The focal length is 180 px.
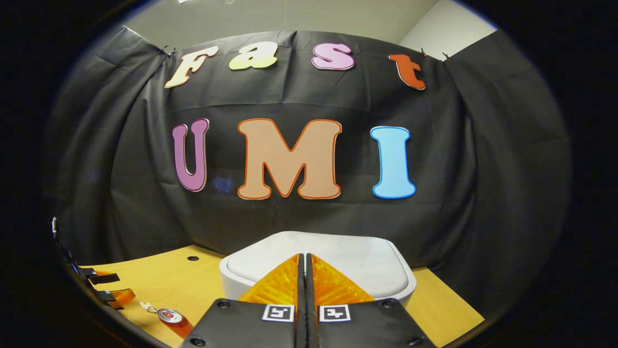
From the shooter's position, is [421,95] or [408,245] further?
[421,95]

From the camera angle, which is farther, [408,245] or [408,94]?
[408,94]

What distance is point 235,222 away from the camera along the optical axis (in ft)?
1.998

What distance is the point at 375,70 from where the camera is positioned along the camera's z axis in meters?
0.621

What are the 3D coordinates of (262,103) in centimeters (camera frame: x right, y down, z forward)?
(-16.7, -29.1, 58.0)

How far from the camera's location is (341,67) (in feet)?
2.024

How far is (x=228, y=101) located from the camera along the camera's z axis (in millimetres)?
582

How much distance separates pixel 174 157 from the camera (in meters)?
0.597

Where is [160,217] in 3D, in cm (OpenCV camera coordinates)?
(-71.6, 23.0, 60.6)

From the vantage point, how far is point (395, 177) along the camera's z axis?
58.7 centimetres

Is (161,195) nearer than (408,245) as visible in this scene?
No

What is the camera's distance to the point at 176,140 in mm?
584

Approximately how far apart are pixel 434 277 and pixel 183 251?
112.5 centimetres

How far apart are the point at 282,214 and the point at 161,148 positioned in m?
0.650

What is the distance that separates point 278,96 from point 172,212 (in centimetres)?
75.2

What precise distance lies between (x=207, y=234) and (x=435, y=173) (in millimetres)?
979

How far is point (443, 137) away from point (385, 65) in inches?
17.66

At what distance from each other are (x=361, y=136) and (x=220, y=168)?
52.4cm

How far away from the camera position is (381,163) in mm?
597

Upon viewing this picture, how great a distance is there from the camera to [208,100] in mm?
582

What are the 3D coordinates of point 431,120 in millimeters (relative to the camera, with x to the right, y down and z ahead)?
(531, -267, 605)
